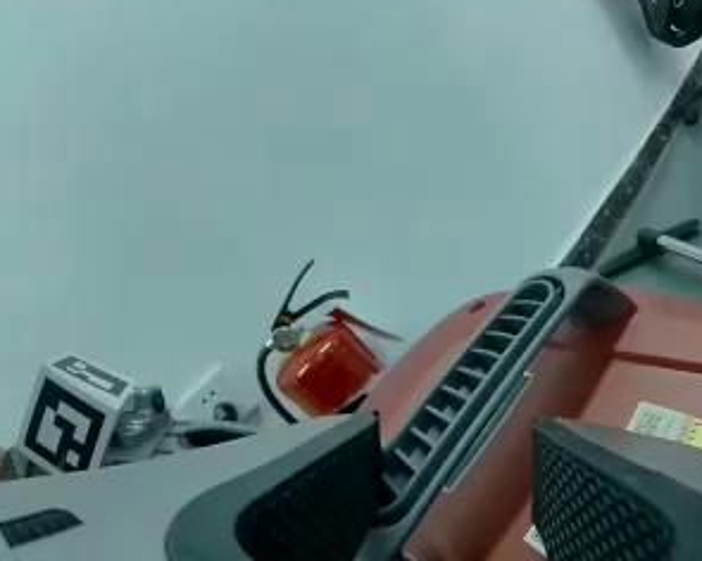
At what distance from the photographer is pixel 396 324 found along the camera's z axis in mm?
637

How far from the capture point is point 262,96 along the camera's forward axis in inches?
22.12

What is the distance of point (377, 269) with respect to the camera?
0.626 m

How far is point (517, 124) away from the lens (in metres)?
0.702

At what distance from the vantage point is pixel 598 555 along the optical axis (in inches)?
2.54

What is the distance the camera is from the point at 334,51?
0.589 metres

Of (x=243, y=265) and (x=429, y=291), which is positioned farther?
(x=429, y=291)

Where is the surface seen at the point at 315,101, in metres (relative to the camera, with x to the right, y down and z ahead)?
(-0.072, -0.305, 0.585)

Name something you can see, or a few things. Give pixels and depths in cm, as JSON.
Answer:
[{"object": "black carry handle", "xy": [460, 367], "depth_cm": 11.4}]

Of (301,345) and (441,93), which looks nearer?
(301,345)

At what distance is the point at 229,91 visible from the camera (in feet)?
1.798

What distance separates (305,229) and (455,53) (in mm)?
496

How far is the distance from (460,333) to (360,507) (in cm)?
12.1

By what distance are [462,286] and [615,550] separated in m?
0.637

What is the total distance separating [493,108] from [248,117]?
19.90 inches

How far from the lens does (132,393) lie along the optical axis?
0.266 m

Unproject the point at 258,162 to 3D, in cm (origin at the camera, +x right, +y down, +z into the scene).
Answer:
(-15.3, -18.3, 56.6)

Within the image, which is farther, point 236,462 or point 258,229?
point 258,229
